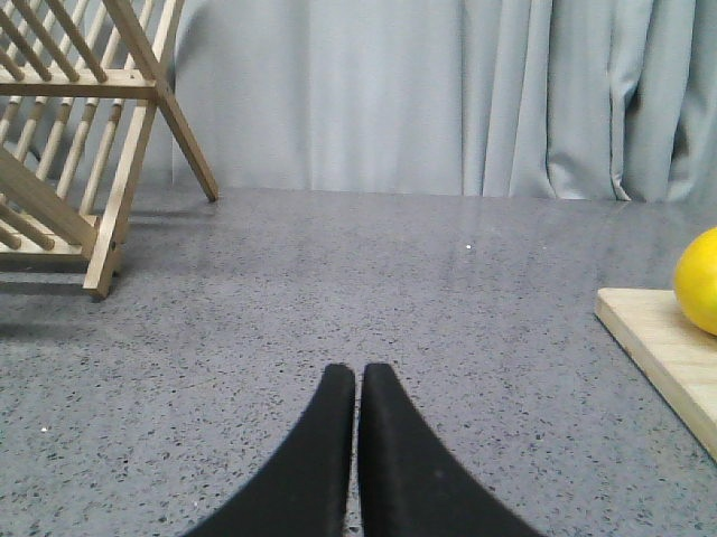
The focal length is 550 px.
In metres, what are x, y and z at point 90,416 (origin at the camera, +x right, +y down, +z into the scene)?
(-0.130, 0.083, 0.270)

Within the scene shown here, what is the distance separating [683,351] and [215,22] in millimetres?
572

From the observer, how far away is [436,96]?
664 millimetres

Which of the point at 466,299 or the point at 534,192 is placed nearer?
the point at 466,299

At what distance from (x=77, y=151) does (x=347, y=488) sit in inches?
18.11

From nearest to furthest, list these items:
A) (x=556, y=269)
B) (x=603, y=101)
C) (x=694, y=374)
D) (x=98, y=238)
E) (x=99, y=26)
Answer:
1. (x=694, y=374)
2. (x=98, y=238)
3. (x=556, y=269)
4. (x=99, y=26)
5. (x=603, y=101)

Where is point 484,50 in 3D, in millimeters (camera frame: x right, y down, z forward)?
(146, -228, 648)

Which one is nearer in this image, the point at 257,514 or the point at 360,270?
the point at 257,514

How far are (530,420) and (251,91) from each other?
1.730 ft

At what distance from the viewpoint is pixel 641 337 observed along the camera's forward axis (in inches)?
12.58

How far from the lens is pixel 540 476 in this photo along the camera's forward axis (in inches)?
9.37

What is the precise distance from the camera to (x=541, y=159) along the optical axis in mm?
683

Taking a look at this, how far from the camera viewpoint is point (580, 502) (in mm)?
225

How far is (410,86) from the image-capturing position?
0.663 metres

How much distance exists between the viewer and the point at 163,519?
0.699 feet

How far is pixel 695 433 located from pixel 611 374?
57 millimetres

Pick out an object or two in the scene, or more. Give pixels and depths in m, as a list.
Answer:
- wooden drying rack [84, 135]: 0.463 m

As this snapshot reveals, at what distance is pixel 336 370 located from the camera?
107 mm
